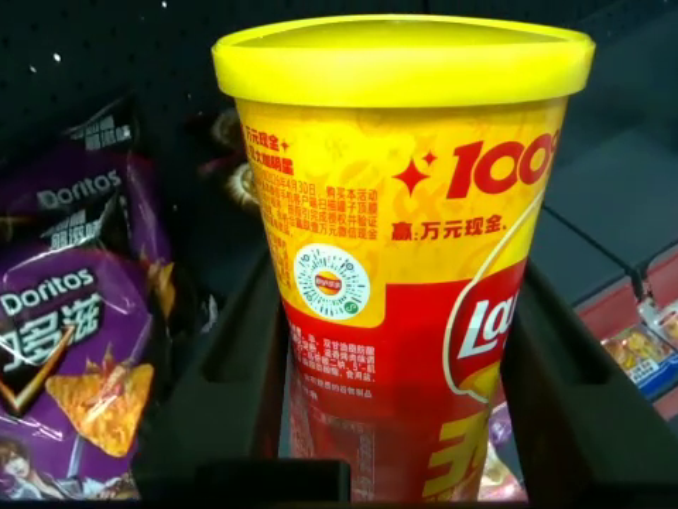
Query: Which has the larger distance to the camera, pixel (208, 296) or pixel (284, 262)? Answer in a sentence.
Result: Of pixel (208, 296) and pixel (284, 262), the one farther from the camera is pixel (208, 296).
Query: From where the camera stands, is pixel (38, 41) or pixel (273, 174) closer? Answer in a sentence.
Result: Looking at pixel (38, 41) and pixel (273, 174), the camera sits closer to pixel (273, 174).
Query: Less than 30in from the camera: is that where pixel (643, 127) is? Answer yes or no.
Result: Yes
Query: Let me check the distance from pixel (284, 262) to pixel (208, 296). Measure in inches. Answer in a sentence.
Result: A straight line from pixel (284, 262) to pixel (208, 296) would be 15.7in long.
